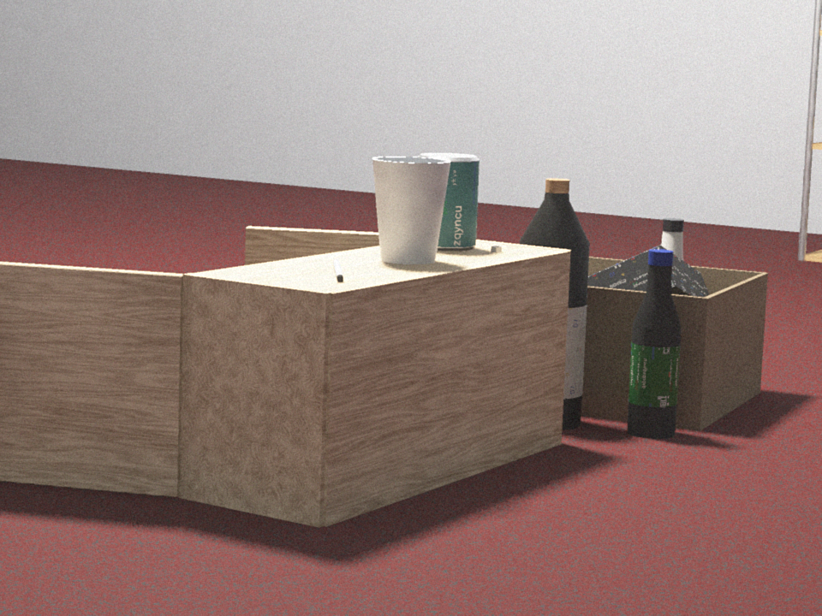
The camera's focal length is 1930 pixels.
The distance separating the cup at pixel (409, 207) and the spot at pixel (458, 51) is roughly 3.2 meters.
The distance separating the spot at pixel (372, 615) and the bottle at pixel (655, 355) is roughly 0.8 meters.
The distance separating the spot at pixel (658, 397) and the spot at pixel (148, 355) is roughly 0.7 meters.
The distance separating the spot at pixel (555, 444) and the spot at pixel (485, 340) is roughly 0.2 meters.
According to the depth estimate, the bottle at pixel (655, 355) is 2.4 meters from the camera.
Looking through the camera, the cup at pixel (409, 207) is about 2.1 meters away.
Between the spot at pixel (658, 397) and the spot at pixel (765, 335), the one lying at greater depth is the spot at pixel (765, 335).
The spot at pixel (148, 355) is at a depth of 2.0 meters.
